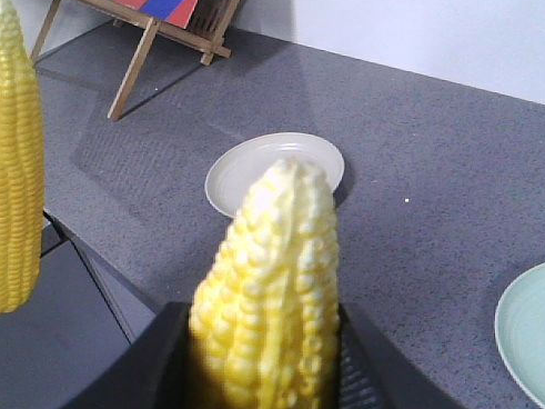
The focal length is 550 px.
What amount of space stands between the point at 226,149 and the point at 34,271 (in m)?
0.610

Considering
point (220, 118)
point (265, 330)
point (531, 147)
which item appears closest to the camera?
point (265, 330)

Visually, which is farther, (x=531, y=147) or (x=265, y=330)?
(x=531, y=147)

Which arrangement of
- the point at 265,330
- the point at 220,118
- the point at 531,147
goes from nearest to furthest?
the point at 265,330
the point at 531,147
the point at 220,118

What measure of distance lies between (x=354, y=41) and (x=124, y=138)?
0.457 meters

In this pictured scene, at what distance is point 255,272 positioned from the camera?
9.8 centimetres

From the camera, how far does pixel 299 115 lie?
2.983 ft

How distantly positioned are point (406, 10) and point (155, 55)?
576 millimetres

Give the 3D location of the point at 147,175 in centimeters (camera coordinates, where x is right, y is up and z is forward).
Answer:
(-19.8, 4.7, 86.7)

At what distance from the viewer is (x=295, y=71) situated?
1016 millimetres

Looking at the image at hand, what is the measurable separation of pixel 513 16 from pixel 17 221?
73.9cm

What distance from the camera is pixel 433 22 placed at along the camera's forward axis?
2.919 feet

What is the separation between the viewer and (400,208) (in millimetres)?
707

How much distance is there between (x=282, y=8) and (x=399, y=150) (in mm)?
521

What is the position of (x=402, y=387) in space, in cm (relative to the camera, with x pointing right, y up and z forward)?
(2.0, -2.8, 8.3)

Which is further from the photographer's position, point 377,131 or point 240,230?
point 377,131

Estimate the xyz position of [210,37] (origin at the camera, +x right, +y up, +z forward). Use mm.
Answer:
(-134, 362, 1190)

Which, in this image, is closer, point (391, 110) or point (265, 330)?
point (265, 330)

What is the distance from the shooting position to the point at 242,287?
9.9 centimetres

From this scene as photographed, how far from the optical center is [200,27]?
1230 mm

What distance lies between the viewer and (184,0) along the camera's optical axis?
0.989 m

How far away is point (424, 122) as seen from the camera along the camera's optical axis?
0.816 m

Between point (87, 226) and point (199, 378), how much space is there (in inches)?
30.16
